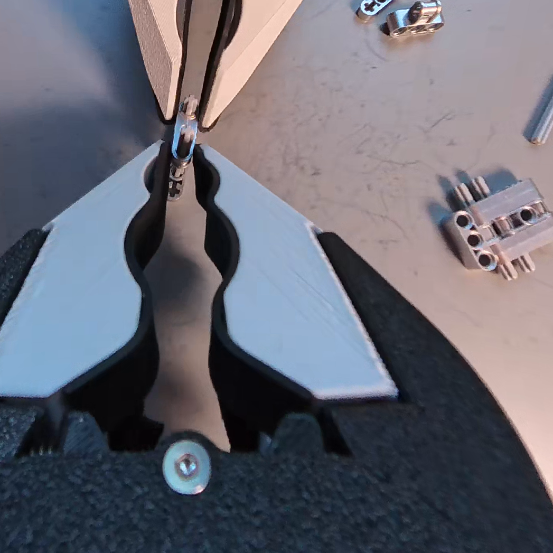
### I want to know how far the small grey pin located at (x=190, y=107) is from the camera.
Around 13.5 centimeters.

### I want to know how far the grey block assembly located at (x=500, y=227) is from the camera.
Around 18.3 centimeters.

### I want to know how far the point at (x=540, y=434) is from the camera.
Around 18.9 centimeters.

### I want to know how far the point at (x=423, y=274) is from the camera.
Around 18.1 centimeters.

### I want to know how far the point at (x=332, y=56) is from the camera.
Around 17.5 centimeters.

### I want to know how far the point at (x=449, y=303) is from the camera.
Around 18.3 centimeters.

